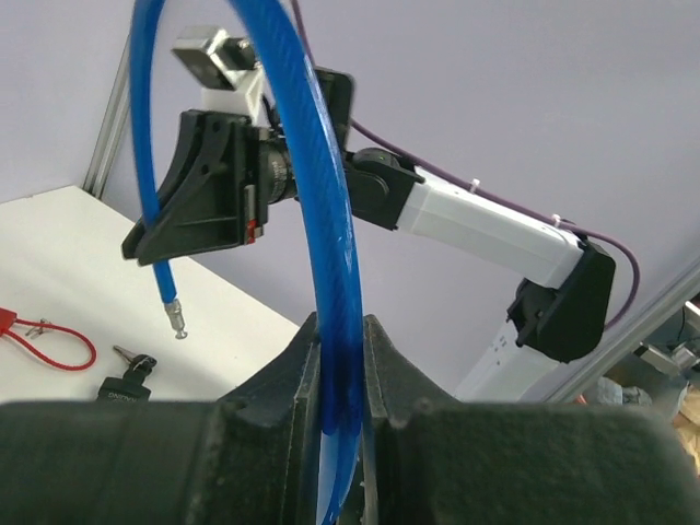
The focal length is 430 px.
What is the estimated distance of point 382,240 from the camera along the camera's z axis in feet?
2.684

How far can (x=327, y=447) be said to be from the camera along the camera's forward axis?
0.394 feet

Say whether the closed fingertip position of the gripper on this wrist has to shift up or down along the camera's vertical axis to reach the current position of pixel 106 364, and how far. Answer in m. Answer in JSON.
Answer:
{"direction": "down", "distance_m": 0.110}

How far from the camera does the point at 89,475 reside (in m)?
0.030

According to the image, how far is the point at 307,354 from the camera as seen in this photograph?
10.3 centimetres

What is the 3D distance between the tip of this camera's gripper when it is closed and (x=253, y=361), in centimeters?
60.3

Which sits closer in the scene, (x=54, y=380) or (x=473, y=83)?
(x=54, y=380)

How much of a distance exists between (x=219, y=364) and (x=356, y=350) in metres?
0.605

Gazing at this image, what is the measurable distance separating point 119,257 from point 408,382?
776 millimetres

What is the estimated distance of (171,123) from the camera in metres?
0.801

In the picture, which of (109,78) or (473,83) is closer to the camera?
(473,83)

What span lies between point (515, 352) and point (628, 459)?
1.541ft

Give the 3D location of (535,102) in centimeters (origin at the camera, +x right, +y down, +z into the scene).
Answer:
(28.9, -26.4, 67.0)

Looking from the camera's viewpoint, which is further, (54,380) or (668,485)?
(54,380)

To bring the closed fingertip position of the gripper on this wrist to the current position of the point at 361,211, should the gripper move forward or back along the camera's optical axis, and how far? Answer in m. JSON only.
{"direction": "forward", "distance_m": 0.249}

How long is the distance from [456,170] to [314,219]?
67.0cm

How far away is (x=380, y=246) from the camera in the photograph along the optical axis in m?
0.824

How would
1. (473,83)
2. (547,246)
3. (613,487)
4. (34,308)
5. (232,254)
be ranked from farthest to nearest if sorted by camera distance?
1. (232,254)
2. (473,83)
3. (34,308)
4. (547,246)
5. (613,487)

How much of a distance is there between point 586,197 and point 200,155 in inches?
25.50

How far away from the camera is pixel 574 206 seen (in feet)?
2.367

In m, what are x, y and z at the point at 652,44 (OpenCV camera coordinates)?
(0.437, -0.327, 0.613)

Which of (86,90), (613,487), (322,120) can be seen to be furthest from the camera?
(86,90)

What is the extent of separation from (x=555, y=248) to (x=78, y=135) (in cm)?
81.3

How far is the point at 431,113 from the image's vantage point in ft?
2.305

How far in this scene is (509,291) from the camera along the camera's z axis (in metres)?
0.819

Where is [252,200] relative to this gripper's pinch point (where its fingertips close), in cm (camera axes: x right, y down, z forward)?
(-7.6, -7.2, 18.7)

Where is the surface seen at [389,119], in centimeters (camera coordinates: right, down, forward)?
(6.2, -25.1, 71.8)
